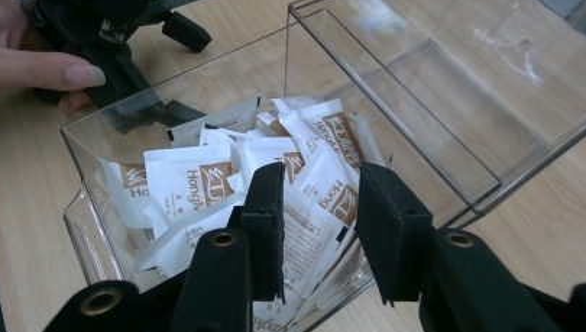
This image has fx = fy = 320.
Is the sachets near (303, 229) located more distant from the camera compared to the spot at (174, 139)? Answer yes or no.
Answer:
No.
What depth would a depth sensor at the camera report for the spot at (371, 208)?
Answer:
Around 9.1 cm.
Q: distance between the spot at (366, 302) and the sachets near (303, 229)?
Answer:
Around 8.6 cm.
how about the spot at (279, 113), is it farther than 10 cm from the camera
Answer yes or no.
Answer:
Yes.
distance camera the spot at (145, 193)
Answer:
Around 18.4 cm.
